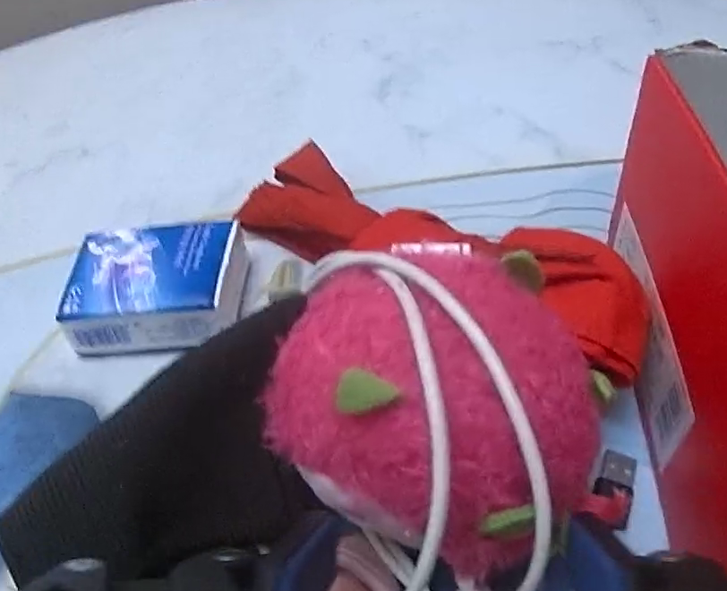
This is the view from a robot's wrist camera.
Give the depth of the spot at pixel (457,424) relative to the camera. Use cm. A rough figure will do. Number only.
14
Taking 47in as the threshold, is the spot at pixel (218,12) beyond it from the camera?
no
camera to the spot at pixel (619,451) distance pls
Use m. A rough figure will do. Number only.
0.22
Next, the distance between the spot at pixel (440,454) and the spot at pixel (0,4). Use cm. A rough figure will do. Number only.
128
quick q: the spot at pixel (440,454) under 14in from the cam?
yes
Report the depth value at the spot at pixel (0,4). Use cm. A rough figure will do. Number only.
103
